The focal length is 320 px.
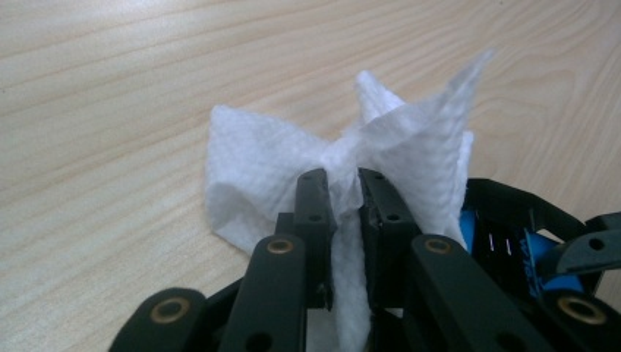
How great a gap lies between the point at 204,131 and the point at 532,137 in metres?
0.170

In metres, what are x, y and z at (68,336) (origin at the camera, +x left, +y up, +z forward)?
(0.062, -0.041, 0.081)

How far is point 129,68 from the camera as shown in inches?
4.67

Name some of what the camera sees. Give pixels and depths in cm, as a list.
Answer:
- white wipe [264,172]: 9.3 cm

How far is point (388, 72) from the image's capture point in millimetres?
160

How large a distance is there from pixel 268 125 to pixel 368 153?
0.109 feet

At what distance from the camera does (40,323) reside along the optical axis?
0.265ft

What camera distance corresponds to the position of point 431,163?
0.075 m

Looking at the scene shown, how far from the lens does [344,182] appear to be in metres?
0.095

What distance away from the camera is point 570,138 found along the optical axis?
183 mm

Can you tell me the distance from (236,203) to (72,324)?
0.052 meters

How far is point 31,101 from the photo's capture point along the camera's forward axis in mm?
103

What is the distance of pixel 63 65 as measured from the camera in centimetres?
11.1

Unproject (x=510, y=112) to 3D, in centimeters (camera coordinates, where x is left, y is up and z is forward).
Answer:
(-11.1, 3.6, 17.6)

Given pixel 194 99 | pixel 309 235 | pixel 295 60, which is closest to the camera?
pixel 309 235

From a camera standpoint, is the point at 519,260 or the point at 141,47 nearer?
the point at 519,260

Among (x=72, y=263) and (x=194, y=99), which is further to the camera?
(x=194, y=99)

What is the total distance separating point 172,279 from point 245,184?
36 millimetres
